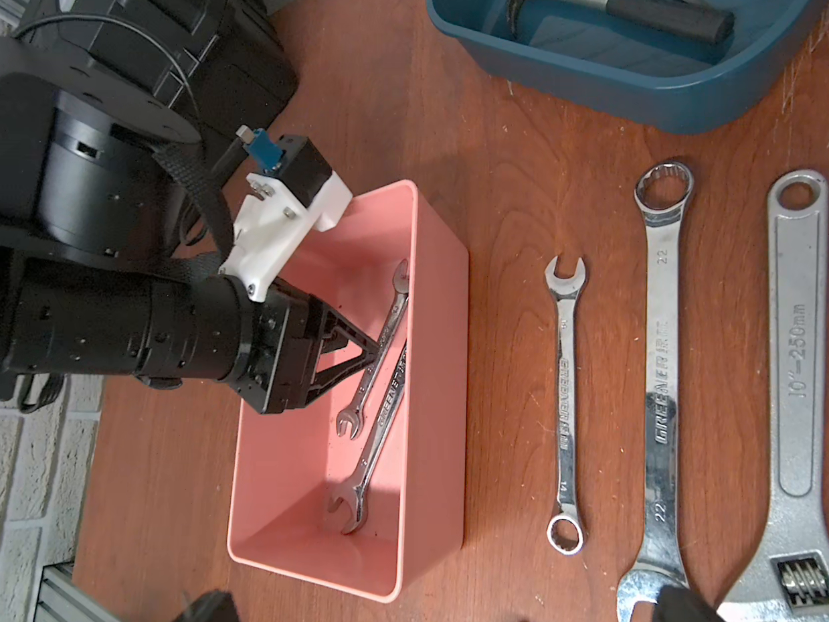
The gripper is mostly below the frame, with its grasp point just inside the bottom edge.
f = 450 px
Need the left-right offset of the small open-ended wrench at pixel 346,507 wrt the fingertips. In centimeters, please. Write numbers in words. Nine centimetres left
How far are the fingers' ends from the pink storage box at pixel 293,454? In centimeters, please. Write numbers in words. Thirty-one centimetres
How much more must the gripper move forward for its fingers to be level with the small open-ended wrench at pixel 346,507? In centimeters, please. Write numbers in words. Twenty-two centimetres
